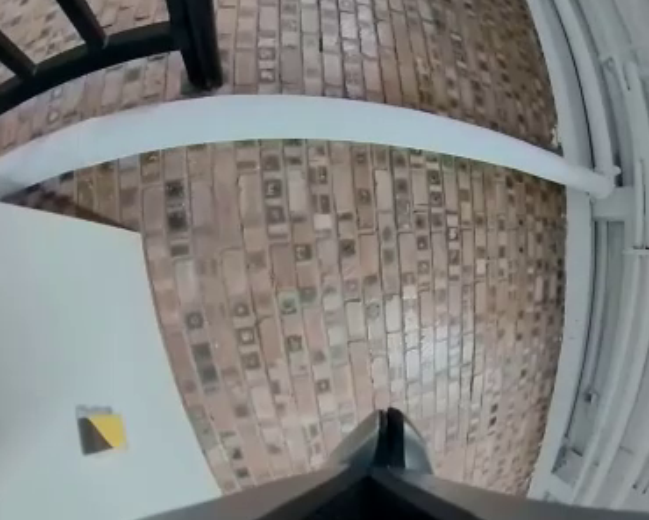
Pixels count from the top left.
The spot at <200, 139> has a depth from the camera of 64.7 centimeters.
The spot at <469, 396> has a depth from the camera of 99.2 centimeters.
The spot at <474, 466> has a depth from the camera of 101.0 centimeters.
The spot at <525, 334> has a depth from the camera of 107.5 centimeters.
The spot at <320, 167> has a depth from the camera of 86.6 centimeters.
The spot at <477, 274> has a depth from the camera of 100.2 centimeters.
